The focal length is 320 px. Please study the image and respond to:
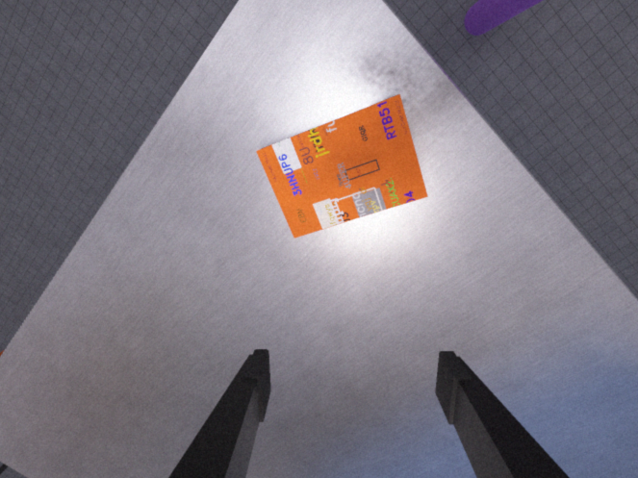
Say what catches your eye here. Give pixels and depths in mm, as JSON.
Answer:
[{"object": "book", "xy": [345, 168], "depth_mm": 385}]

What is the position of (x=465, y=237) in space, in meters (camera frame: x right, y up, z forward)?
(0.194, 0.004, 0.421)

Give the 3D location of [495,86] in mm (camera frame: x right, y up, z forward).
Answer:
(595, 519, 1062)

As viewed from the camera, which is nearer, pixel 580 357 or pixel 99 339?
pixel 580 357

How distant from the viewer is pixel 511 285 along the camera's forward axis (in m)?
0.440

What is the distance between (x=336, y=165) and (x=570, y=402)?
523mm

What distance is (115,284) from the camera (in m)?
0.534

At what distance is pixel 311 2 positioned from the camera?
34.0 cm

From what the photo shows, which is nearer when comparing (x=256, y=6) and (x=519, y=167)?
(x=256, y=6)

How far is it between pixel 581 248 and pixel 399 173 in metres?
0.258

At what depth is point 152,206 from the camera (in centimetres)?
46.7

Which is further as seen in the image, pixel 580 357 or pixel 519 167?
pixel 580 357

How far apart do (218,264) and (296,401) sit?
0.293 m

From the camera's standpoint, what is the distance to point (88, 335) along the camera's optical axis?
23.27 inches

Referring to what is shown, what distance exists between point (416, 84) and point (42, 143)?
1.659 meters

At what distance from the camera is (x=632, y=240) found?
120.4 centimetres

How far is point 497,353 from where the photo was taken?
0.487m

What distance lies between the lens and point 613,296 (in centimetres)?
42.6
